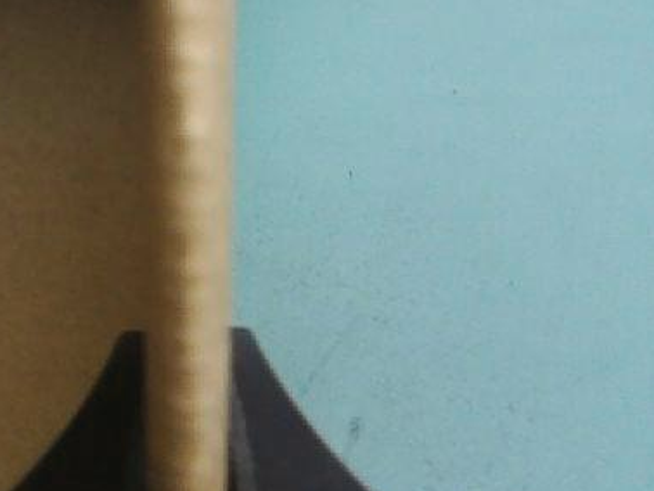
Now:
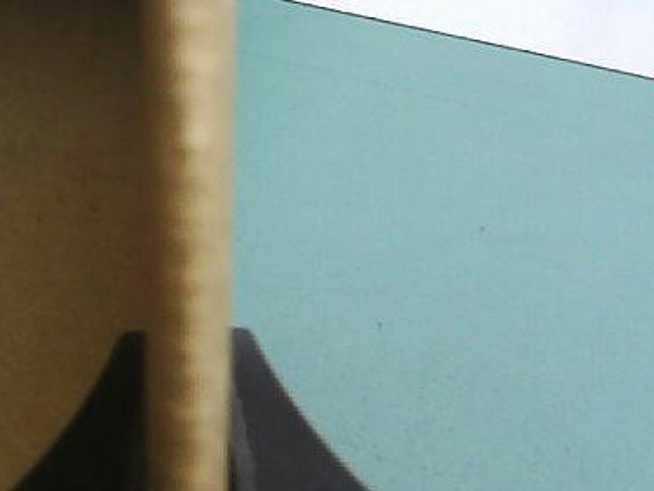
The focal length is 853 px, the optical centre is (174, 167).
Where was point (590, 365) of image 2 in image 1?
[545, 216]
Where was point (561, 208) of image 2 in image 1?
[535, 77]
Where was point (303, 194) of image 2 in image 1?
[293, 58]
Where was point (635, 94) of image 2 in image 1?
out of view
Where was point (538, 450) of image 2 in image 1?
[489, 286]
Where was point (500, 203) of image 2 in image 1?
[478, 71]
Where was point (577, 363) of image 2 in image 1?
[533, 214]
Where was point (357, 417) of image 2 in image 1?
[326, 252]
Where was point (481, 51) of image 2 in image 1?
out of view
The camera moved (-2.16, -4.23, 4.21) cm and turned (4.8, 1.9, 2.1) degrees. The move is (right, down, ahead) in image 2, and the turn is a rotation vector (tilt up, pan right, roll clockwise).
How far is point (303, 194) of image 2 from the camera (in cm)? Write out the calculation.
In image 1: (293, 58)
Lens distortion: small
With the camera's turn undone = (293, 58) rotated by (-4.8, -1.9, -2.1) degrees = (261, 127)
Shift in y = 127 − 194 = -67 px
Pixels from centre = 127 − 167 = -40 px
Depth = (focal length × move down − pixels from centre × move ahead) / shift = (853 × (-4.23) − (-40) × 4.21) / (-67) = (-3608.19 − (-168.4)) / (-67) = -3439.79 / (-67) = 51.3 cm
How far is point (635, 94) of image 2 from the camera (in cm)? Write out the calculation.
In image 1: out of view, so can't triangulate
Estimated depth ≈ 55.0 cm
